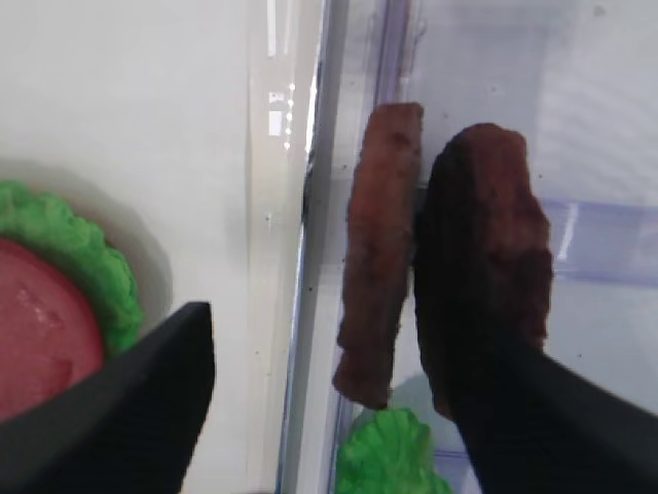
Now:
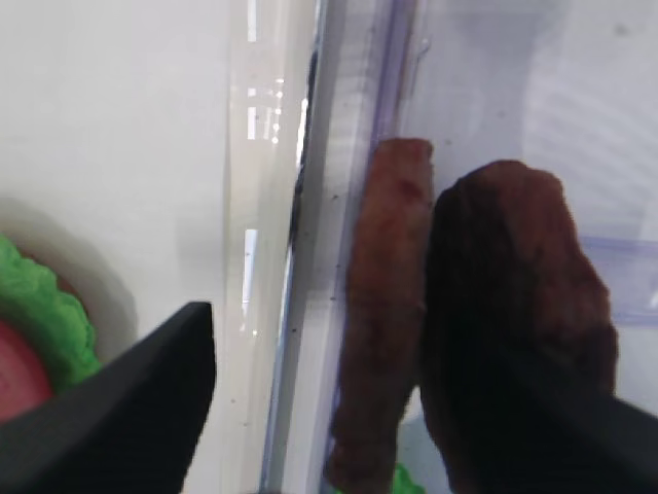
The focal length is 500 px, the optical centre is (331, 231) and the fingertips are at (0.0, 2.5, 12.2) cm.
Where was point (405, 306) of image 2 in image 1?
[394, 230]
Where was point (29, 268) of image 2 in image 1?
[81, 225]
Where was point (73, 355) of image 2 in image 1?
[118, 303]
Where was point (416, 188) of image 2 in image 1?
[406, 139]
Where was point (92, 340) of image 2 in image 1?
[134, 289]
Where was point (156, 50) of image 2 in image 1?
[187, 44]
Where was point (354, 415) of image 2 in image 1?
[355, 323]
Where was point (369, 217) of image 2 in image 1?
[366, 163]
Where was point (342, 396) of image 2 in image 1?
[346, 309]
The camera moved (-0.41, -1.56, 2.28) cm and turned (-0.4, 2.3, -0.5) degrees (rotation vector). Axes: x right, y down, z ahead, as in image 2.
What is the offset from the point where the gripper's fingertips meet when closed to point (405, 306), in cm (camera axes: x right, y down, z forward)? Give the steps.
Match in image 1: (394, 230)
Lens distortion: small
Corrected for the turn = (394, 230) rotated by (0.4, -2.3, 0.5) degrees = (374, 227)
Parallax in y = 227 − 306 = -79 px
Pixels from centre = 227 − 231 = -4 px
Depth = (focal length × move down − pixels from centre × move ahead) ÷ parallax = (500 × (-1.56) − (-4) × 2.28) ÷ (-79) = (-780 − (-9.12)) ÷ (-79) = -770.88 ÷ (-79) = 9.8 cm
Right of the camera = (x − centre x) × depth ÷ focal length = (405 − 331) × 9.8 ÷ 500 = 1.5 cm
Down from the camera = (y − centre y) × depth ÷ focal length = (306 − 231) × 9.8 ÷ 500 = 1.5 cm
Offset = (right, down, depth) − fingertips = (1.5, 1.5, 9.8) − (0.0, 2.5, 12.2) = (1.5, -1.0, -2.4) cm
Between the fingers? no
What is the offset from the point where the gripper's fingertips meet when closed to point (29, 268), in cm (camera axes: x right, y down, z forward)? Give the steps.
Match in image 1: (81, 225)
Lens distortion: small
Corrected for the turn = (81, 225) rotated by (0.4, -2.3, 0.5) degrees = (55, 219)
Parallax in y = 219 − 268 = -49 px
Pixels from centre = 219 − 231 = -12 px
Depth = (focal length × move down − pixels from centre × move ahead) ÷ parallax = (500 × (-1.56) − (-12) × 2.28) ÷ (-49) = (-780 − (-27.36)) ÷ (-49) = -752.64 ÷ (-49) = 15.4 cm
Right of the camera = (x − centre x) × depth ÷ focal length = (29 − 331) × 15.4 ÷ 500 = -9.3 cm
Down from the camera = (y − centre y) × depth ÷ focal length = (268 − 231) × 15.4 ÷ 500 = 1.1 cm
Offset = (right, down, depth) − fingertips = (-9.3, 1.1, 15.4) − (0.0, 2.5, 12.2) = (-9.3, -1.4, 3.2) cm
Between the fingers? no
